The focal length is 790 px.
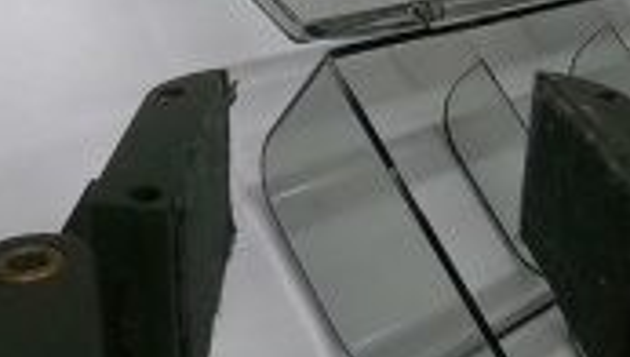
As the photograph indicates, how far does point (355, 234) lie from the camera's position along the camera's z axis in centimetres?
15.7

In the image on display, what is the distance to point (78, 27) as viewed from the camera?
0.183 meters

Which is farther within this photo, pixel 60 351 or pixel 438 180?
pixel 438 180

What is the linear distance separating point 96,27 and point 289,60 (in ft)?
0.164

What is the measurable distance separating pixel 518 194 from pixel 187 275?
0.151 m

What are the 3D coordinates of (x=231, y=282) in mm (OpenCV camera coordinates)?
(-18, 22, 171)

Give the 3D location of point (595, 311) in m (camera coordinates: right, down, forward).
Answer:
(0.032, 0.015, 0.090)

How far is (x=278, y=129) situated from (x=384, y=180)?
33 millimetres

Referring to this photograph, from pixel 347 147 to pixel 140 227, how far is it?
0.078 meters

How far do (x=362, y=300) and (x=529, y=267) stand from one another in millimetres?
65

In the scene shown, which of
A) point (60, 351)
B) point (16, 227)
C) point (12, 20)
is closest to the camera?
point (60, 351)

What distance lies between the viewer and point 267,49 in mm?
205

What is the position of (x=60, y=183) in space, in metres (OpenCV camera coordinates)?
(-0.052, 0.001, 0.164)

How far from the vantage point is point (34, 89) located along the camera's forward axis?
0.171m

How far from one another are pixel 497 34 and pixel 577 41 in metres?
0.055

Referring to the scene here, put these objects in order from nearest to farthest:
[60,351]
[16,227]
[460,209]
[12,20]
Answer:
[60,351] → [16,227] → [12,20] → [460,209]

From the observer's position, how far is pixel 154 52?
0.189m

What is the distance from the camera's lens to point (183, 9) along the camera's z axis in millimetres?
199

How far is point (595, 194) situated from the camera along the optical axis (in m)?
0.088

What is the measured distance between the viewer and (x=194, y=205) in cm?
8.8

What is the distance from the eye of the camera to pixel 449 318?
0.463ft

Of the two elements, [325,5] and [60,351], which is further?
[325,5]
